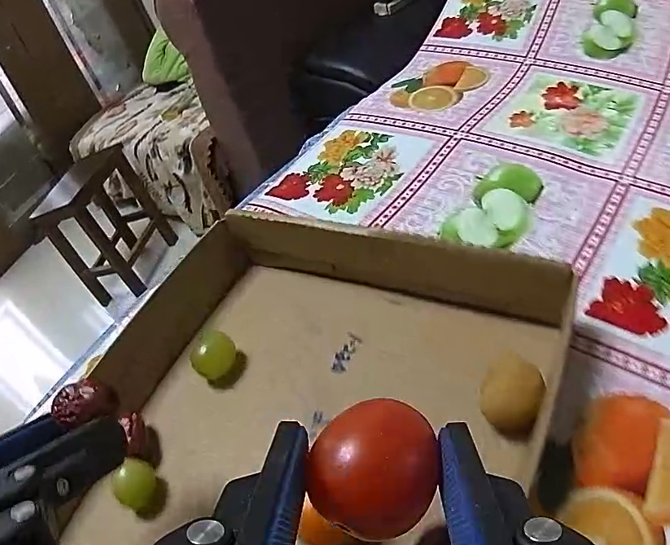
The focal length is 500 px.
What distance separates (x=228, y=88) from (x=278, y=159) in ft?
0.922

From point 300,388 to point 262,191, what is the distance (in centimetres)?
19.2

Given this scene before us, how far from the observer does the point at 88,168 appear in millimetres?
1667

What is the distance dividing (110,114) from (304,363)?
256.8 cm

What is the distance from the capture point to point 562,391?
193 millimetres

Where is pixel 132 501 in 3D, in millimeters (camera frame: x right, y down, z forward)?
(-95, 103, 200)

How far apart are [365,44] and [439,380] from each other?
4.096ft

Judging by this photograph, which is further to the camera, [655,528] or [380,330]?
[380,330]

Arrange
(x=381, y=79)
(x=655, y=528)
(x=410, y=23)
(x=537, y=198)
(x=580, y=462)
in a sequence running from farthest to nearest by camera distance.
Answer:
(x=410, y=23) → (x=381, y=79) → (x=537, y=198) → (x=580, y=462) → (x=655, y=528)

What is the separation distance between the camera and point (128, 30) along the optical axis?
281.9 cm

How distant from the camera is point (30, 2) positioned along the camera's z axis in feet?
7.318

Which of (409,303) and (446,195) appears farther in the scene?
(446,195)

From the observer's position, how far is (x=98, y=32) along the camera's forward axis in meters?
2.665

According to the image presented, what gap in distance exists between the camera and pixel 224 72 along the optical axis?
1.219 metres

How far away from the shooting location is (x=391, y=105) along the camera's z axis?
15.77 inches

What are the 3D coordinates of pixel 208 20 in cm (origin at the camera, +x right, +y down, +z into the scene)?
(-32.1, -63.0, 111.6)

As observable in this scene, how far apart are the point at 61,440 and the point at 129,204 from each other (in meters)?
2.332

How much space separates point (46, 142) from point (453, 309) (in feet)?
10.210

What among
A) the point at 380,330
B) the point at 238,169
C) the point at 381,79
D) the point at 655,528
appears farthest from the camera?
the point at 238,169

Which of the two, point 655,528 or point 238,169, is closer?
point 655,528

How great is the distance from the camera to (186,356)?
27.3 centimetres

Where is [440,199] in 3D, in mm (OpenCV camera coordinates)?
(65, -46, 306)

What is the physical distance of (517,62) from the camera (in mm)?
387
